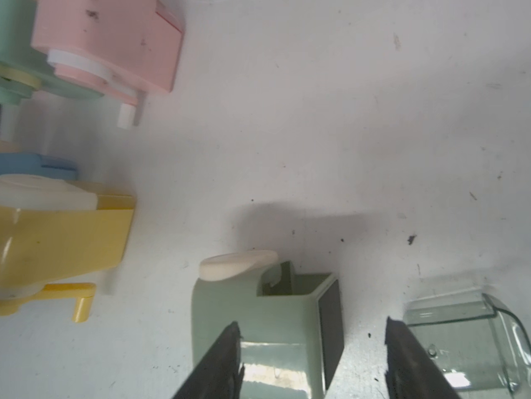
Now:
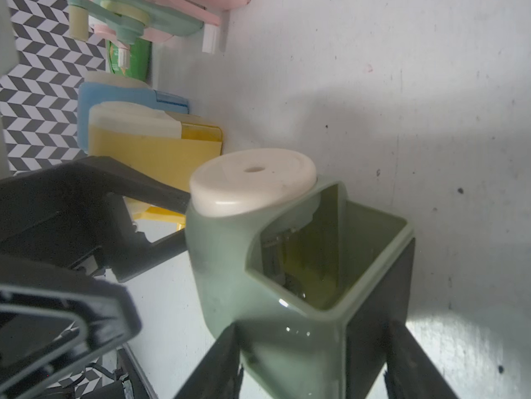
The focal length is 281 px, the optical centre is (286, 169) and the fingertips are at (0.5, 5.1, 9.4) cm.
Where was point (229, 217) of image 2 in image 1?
[232, 277]
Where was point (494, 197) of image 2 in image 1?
[358, 242]
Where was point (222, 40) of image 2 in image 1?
[137, 117]
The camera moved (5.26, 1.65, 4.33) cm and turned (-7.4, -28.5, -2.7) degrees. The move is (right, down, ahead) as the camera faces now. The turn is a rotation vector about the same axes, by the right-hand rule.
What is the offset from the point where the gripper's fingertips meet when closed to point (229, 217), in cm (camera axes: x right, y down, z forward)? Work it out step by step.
Match in image 1: (232, 277)
Lens distortion: small
Corrected for the turn = (232, 277) rotated by (7.4, 28.5, 2.7) degrees = (370, 239)
Disparity in x = 370 - 229 = 141 px
Pixels from centre = 370 - 286 = 84 px
Depth = (focal length * move right - pixels from centre * move ahead) / disparity = (281 * 5.26 - 84 * 4.33) / 141 = (1478.06 - 363.72) / 141 = 1114.34 / 141 = 7.9 cm
Right of the camera = (x - centre x) * depth / focal length = (229 - 286) * 7.9 / 281 = -1.6 cm
Down from the camera = (y - centre y) * depth / focal length = (217 - 169) * 7.9 / 281 = 1.3 cm
Offset = (right, down, depth) - fingertips = (-1.6, 1.3, 7.9) - (0.5, 5.1, 9.4) = (-2.1, -3.8, -1.5) cm
Between the fingers? no
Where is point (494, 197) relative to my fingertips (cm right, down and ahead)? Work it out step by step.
Match in image 1: (358, 242)
Lens distortion: small
Corrected for the turn = (358, 242) rotated by (7.4, 28.5, 2.7) degrees = (537, 228)
Disparity in x = 537 - 494 = 43 px
Pixels from centre = 537 - 286 = 251 px
Depth = (focal length * move right - pixels from centre * move ahead) / disparity = (281 * 5.26 - 251 * 4.33) / 43 = (1478.06 - 1086.83) / 43 = 391.23 / 43 = 9.1 cm
Right of the camera = (x - centre x) * depth / focal length = (494 - 286) * 9.1 / 281 = 6.7 cm
Down from the camera = (y - centre y) * depth / focal length = (197 - 169) * 9.1 / 281 = 0.9 cm
Offset = (right, down, depth) - fingertips = (6.7, 0.9, 9.1) - (0.5, 5.1, 9.4) = (6.2, -4.2, -0.3) cm
Between the fingers? no
